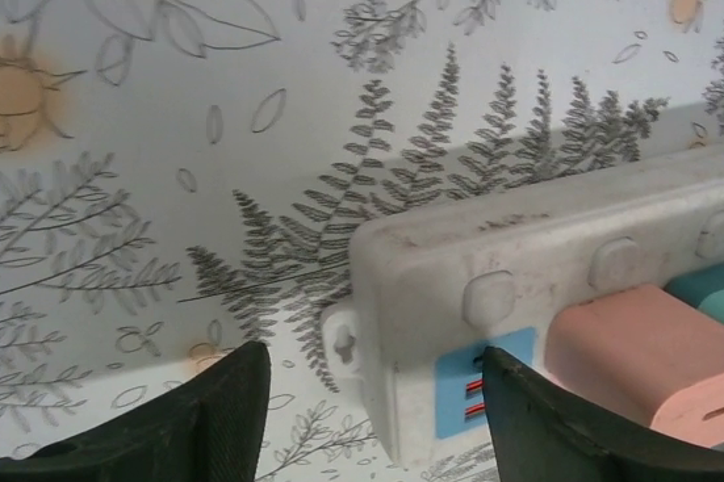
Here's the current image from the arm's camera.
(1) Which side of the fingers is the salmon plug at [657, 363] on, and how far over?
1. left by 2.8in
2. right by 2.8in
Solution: 2
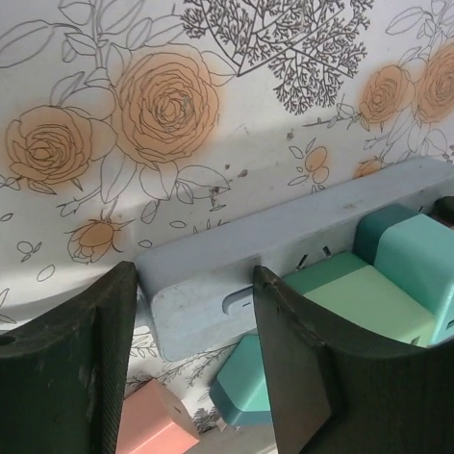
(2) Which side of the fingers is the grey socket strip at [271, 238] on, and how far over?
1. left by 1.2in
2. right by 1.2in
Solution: 2
